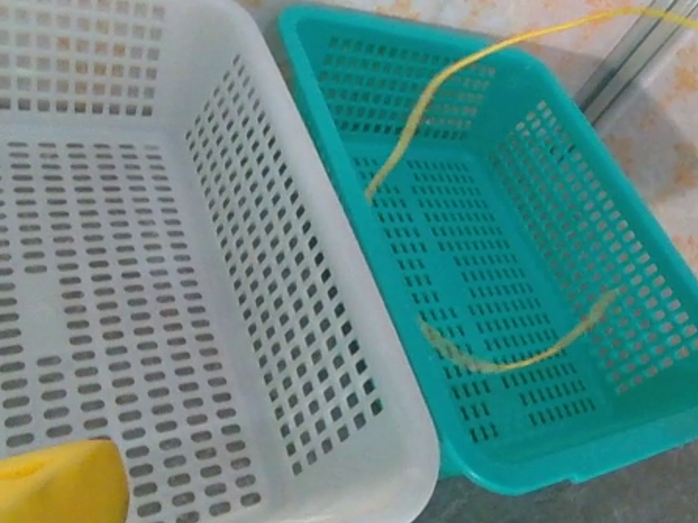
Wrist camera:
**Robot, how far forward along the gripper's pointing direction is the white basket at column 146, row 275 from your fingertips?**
approx. 24.4cm

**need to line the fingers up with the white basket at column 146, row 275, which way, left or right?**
left

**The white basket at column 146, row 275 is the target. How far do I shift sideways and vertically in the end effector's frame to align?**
16.3cm to the left and 10.3cm down

